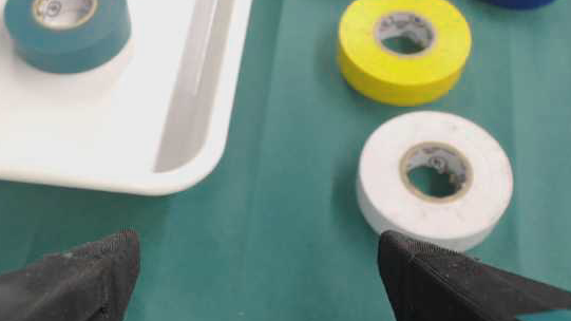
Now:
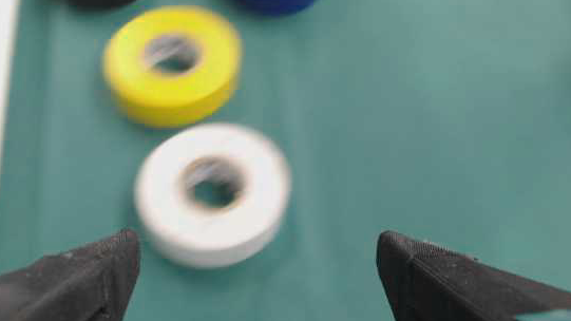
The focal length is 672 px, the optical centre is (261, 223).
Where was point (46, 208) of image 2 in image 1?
[262, 167]
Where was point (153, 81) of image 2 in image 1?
[382, 57]
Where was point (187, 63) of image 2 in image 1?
[417, 45]
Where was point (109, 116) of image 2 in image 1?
[331, 87]
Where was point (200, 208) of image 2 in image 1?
[419, 194]
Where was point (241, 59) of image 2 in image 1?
[471, 49]
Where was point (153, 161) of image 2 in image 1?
[376, 137]
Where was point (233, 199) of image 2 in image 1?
[453, 190]
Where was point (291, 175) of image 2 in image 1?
[512, 177]
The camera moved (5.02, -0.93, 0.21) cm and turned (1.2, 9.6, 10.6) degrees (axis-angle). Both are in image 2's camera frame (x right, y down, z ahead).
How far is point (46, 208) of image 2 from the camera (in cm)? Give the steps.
Same point in image 1: (262, 167)
Lens distortion: small
Without the rotation = (262, 167) rotated by (-1.2, -9.6, -10.6) degrees = (140, 192)
Disparity in x = 140 - 46 = 94 px
Pixels from centre = 140 - 261 = -121 px
Depth = (focal length * move right - pixels from centre * move ahead) / disparity = (672 * 5.02 - (-121) * 0.21) / 94 = (3373.44 - (-25.41)) / 94 = 3398.85 / 94 = 36.2 cm
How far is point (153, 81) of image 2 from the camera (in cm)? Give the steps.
Same point in image 1: (382, 57)
Lens distortion: small
Without the rotation = (382, 57) rotated by (-1.2, -9.6, -10.6) degrees = (238, 65)
Disparity in x = 238 - 153 = 85 px
Pixels from centre = 238 - 261 = -23 px
Depth = (focal length * move right - pixels from centre * move ahead) / disparity = (672 * 5.02 - (-23) * 0.21) / 85 = (3373.44 - (-4.83)) / 85 = 3378.27 / 85 = 39.7 cm
